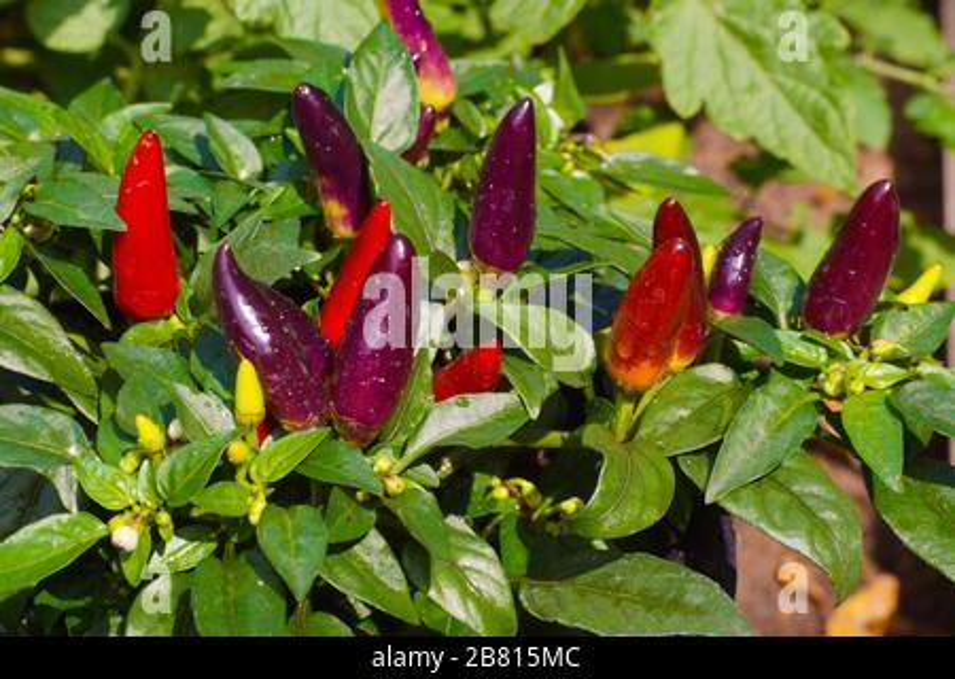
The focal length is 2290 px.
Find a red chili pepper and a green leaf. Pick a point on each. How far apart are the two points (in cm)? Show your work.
Red chili pepper: at (145, 236), depth ≈ 46.0 cm
Green leaf: at (635, 601), depth ≈ 44.7 cm
Difference in the image plane ≈ 12.1 cm
Depth difference = 46.0 - 44.7 = 1.3 cm
Total distance = √(difference in the image plane² + depth difference²) = √(12.1² + 1.3²) = 12.2 cm
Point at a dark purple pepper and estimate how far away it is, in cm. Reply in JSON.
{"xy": [376, 346], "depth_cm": 42.5}
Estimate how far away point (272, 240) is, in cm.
46.2
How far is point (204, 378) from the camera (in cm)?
44.3
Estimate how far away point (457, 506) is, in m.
0.479
